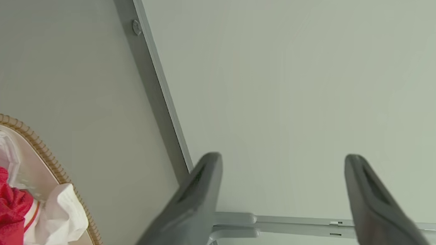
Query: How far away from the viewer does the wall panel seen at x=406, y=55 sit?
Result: 22.4in
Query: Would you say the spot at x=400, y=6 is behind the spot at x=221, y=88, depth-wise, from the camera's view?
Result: no
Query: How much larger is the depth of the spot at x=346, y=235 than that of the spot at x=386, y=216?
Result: 31.3in
